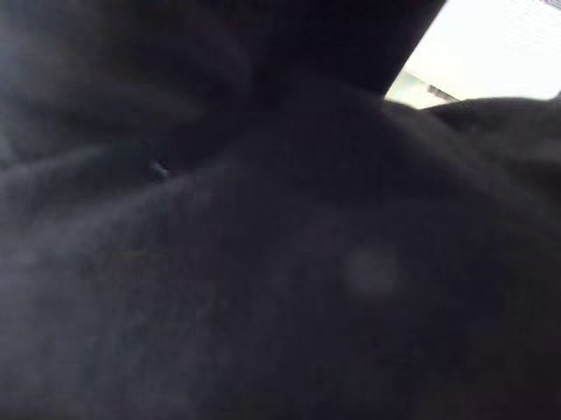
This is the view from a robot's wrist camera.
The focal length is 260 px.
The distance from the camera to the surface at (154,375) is 4 cm.
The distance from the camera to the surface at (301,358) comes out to 4 cm.
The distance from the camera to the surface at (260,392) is 4 cm.
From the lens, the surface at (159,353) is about 4 cm away.
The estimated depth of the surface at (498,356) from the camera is 4 cm.
